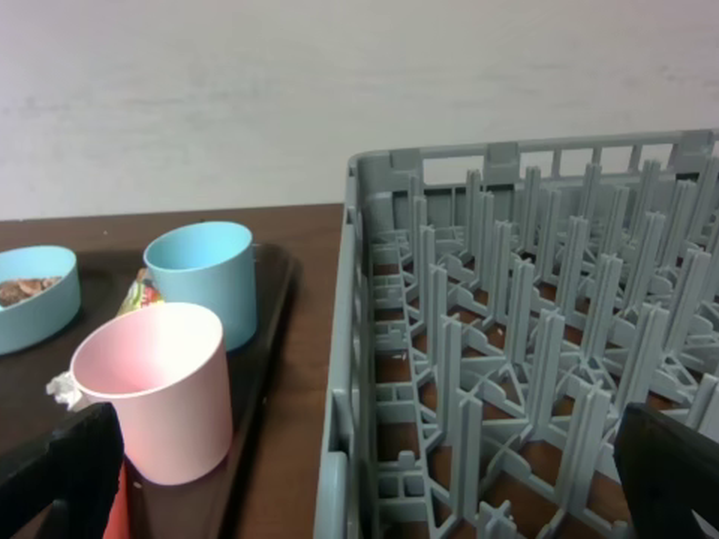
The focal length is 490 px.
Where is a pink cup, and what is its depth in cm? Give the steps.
Position in the image: (147, 366)
Opposite edges: (122, 316), (222, 457)
Apparent size = √((222 − 122)² + (457 − 316)²) = 173 px
Real size ≈ 9.9 cm
Depth = focal length × real size / apparent size = 490 × 9.9 / 173 = 28.0 cm
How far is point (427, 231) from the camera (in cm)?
39.7
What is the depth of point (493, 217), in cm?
48.4
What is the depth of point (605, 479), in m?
0.09
